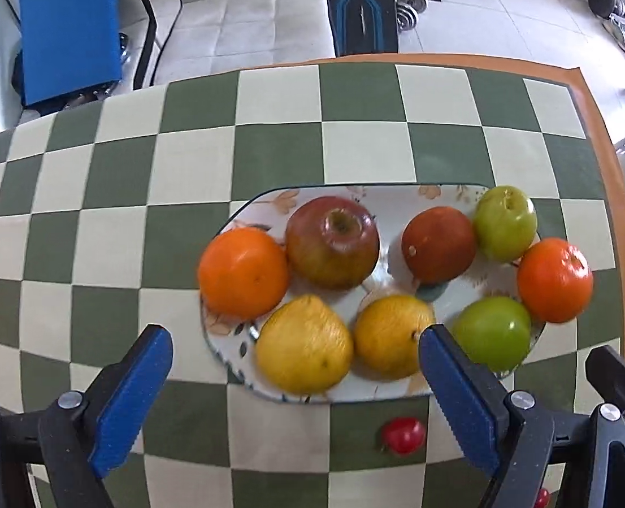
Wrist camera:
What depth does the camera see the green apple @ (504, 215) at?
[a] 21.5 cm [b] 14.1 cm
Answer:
a
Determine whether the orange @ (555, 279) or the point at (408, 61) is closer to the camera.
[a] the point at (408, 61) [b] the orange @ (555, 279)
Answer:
b
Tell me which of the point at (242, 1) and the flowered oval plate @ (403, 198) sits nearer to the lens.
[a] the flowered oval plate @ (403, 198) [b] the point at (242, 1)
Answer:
a
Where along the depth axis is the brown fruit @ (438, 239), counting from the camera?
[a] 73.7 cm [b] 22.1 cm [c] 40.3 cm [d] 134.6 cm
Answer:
b
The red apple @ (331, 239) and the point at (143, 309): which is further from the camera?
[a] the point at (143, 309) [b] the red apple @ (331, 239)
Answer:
a
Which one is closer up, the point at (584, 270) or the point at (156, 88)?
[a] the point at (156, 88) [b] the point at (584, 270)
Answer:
b
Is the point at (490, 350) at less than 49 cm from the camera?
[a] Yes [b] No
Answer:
a
